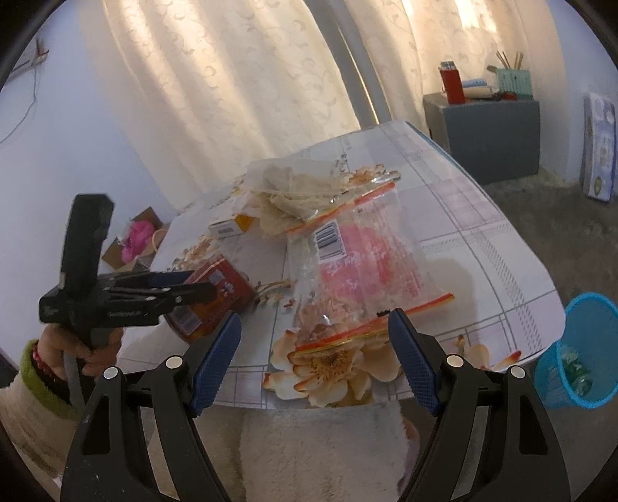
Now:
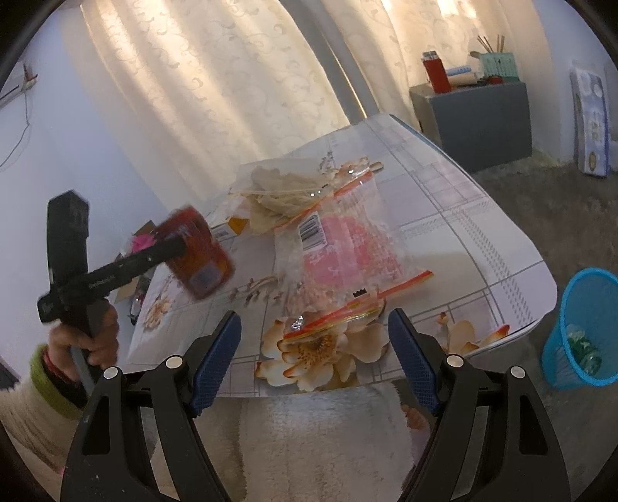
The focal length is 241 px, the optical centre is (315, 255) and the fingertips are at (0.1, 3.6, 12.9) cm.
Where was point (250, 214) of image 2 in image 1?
[261, 214]
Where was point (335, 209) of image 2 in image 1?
[355, 218]
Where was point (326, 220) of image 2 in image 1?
[345, 229]
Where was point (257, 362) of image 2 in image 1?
[266, 372]
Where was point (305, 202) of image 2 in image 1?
[322, 207]
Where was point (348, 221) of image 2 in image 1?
[369, 232]
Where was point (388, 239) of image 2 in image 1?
[408, 255]
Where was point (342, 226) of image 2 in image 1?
[361, 237]
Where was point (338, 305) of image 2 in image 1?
[355, 320]
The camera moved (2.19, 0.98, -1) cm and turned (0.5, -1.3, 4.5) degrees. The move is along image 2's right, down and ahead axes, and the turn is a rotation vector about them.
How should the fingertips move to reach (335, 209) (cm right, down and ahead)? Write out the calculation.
Same point in image 1: (355, 218)
Lens distortion: small
Without the rotation = (355, 218) rotated by (-0.5, 1.3, -4.5) degrees = (358, 217)
Disparity in x = 358 - 335 = 23 px
Pixels from centre = 358 - 315 = 43 px
Depth = (focal length × move right - pixels from centre × move ahead) / disparity = (241 × 2.19 - 43 × (-1)) / 23 = (527.79 - (-43)) / 23 = 570.79 / 23 = 24.8 cm
Right of the camera = (x - centre x) × depth / focal length = (335 - 315) × 24.8 / 241 = 2.1 cm
Down from the camera = (y - centre y) × depth / focal length = (209 - 255) × 24.8 / 241 = -4.7 cm
From the fingertips = (right, down, depth) - fingertips = (2.1, -4.7, 24.8) - (0.1, 3.6, 12.9) = (2.0, -8.3, 11.9) cm
Between the fingers? no
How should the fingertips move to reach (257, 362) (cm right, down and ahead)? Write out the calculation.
Same point in image 1: (266, 372)
Lens distortion: significant, but it mostly cancels in the depth
Without the rotation = (266, 372) rotated by (-0.5, 1.3, -4.5) degrees = (281, 377)
Disparity in x = 281 - 257 = 24 px
Pixels from centre = 281 - 315 = -34 px
Depth = (focal length × move right - pixels from centre × move ahead) / disparity = (241 × 2.19 - (-34) × (-1)) / 24 = (527.79 - 34) / 24 = 493.79 / 24 = 20.6 cm
Right of the camera ≈ -5.4 cm
Down from the camera ≈ 10.0 cm
From the fingertips = (right, down, depth) - fingertips = (-5.4, 10.0, 20.6) - (0.1, 3.6, 12.9) = (-5.5, 6.4, 7.7) cm
Between the fingers? no
